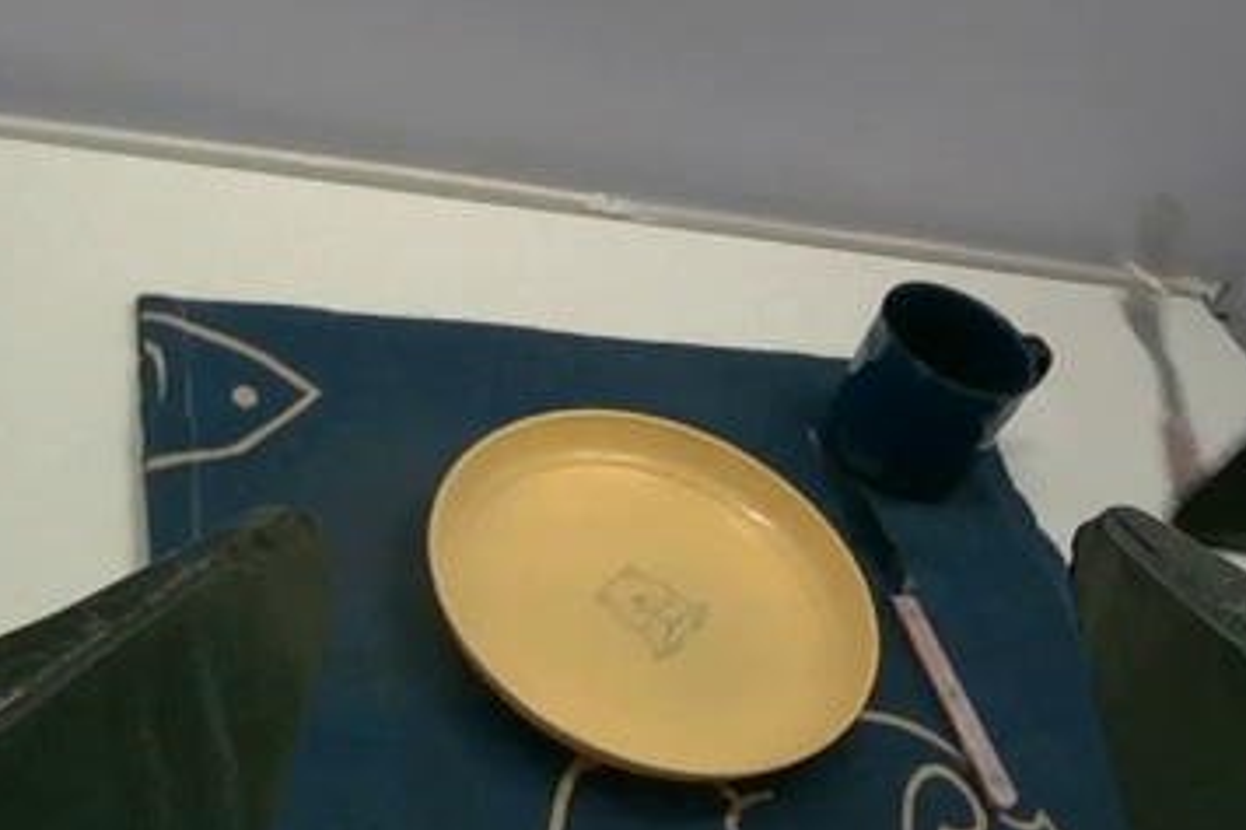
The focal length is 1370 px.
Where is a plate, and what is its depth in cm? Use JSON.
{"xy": [645, 590], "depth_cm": 59.7}
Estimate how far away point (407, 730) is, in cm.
50.1
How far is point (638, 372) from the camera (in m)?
0.717
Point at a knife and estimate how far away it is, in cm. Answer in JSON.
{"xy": [869, 534], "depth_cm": 68.9}
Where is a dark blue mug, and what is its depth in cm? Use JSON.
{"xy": [939, 376], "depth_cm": 68.3}
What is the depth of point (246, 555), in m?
0.130
